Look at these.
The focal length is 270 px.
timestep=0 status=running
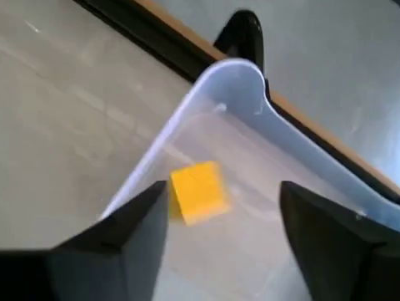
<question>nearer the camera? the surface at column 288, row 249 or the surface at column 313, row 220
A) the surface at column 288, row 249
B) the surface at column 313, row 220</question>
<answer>B)</answer>
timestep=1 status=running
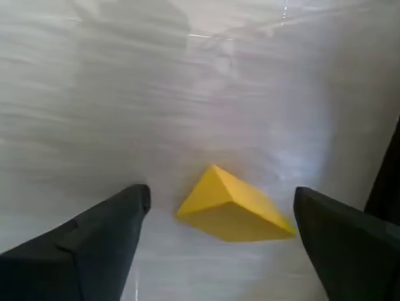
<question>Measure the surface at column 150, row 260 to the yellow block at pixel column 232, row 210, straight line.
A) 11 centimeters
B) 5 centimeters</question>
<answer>B)</answer>
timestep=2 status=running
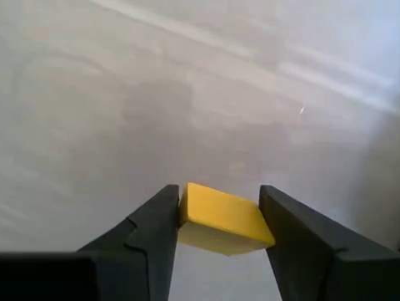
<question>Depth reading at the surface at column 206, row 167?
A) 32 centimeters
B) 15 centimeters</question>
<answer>B)</answer>
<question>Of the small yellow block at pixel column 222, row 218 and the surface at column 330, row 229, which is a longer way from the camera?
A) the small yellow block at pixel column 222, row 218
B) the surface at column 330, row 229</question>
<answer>A)</answer>
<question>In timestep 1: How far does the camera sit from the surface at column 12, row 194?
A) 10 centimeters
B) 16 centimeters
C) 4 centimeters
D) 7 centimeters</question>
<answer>A)</answer>
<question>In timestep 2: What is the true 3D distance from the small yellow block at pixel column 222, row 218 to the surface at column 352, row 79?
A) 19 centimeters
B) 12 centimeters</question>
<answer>B)</answer>
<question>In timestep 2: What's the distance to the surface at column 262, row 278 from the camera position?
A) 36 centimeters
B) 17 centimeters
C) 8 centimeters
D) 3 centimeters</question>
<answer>B)</answer>
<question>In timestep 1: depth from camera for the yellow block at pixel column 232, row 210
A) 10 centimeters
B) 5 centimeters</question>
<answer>A)</answer>
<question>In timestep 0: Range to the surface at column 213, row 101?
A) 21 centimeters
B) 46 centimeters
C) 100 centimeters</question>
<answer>A)</answer>
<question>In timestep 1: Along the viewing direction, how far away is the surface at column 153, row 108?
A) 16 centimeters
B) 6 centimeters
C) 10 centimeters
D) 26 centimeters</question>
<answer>C)</answer>
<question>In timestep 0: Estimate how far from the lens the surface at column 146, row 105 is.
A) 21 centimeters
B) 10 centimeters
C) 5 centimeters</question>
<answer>A)</answer>
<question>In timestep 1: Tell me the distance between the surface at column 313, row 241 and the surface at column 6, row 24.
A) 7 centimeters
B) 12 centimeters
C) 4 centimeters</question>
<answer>B)</answer>
